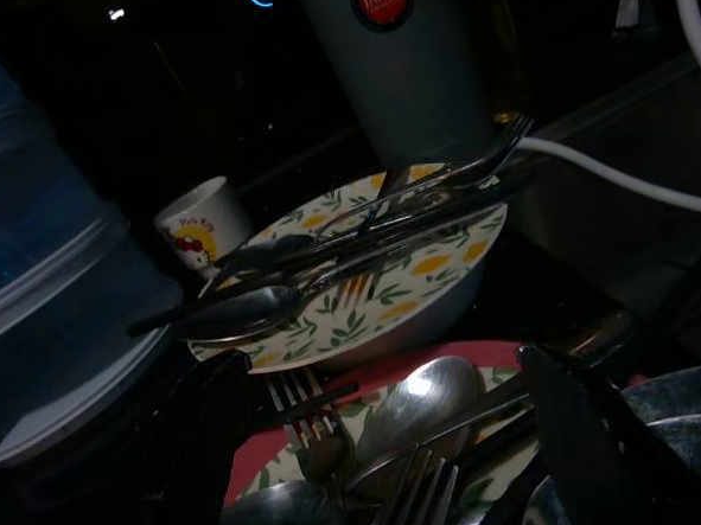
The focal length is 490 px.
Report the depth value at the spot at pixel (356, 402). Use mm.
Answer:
Estimated at 211 mm.
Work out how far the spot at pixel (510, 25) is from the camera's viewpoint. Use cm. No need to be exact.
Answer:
Maybe 43 cm.
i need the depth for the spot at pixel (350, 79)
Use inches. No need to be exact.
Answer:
Looks like 16 in.
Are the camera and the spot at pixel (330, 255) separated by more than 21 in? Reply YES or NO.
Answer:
NO
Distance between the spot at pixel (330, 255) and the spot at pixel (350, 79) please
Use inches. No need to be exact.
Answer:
I get 8 in.
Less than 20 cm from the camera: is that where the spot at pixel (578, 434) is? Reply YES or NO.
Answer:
YES
